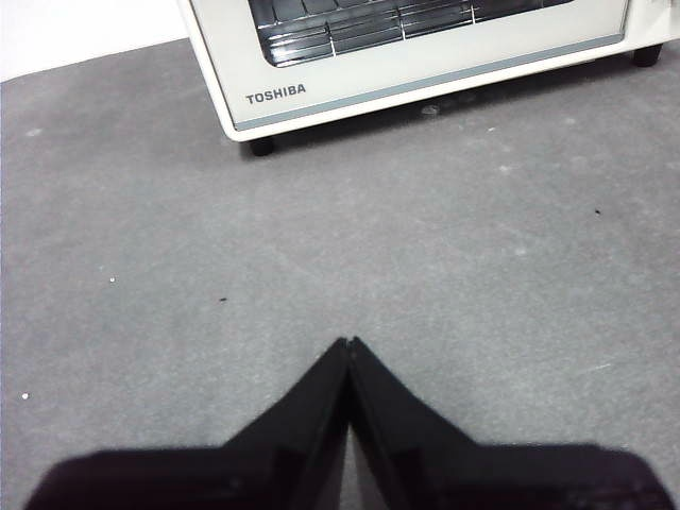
lens-to-spot at pixel (323, 94) distance	35.2 cm
lens-to-oven near (425, 54) distance	34.5 cm
the oven near (425, 54) to the spot at pixel (397, 491) dist	33.2 cm
the spot at pixel (397, 491) depth (from camera)	6.8 cm
